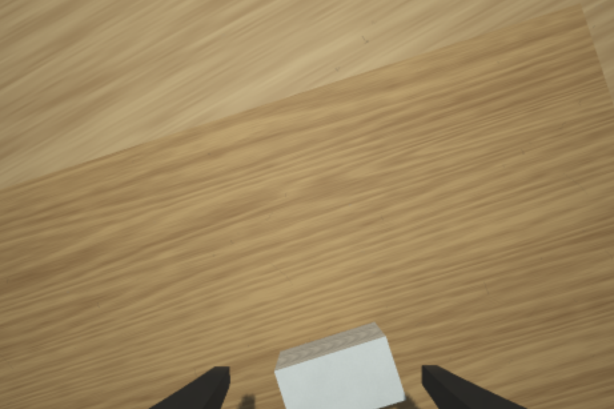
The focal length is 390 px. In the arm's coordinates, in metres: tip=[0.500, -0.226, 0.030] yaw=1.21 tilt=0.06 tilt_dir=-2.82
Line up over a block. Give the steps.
Block: at (337, 377)
Spot straight below the gripper: (321, 324)
Gap right in the image ~ 0.008 m
Gap up in the image ~ -0.022 m
Image right, in the arm's axes = (cos(yaw), sin(yaw)) = (cos(1.21), sin(1.21)) = (0.353, 0.936)
Image up, in the arm's axes = (-sin(yaw), cos(yaw)) = (-0.936, 0.353)
Move = gap right * image right + gap up * image up = 0.008 * (0.353, 0.936) + (-0.022) * (-0.936, 0.353) = (0.023, 0.000) m
Target = tip + move = (0.500, -0.226) + (0.023, 0.000) = (0.523, -0.226) m
Length of the move = sqrt(0.023**2 + 0.000**2) = 0.023 m
Lined up to begin with (within 0.02 m)? 0.023 >= 0.02, so no
